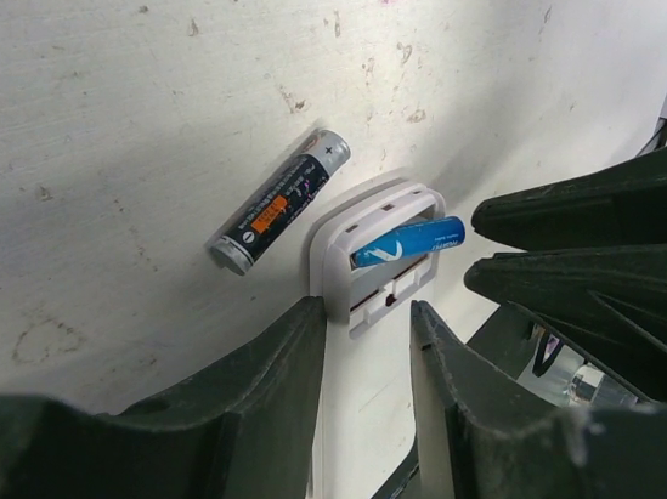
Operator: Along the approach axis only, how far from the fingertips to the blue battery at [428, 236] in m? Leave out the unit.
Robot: 0.027
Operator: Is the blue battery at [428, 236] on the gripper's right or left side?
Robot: right
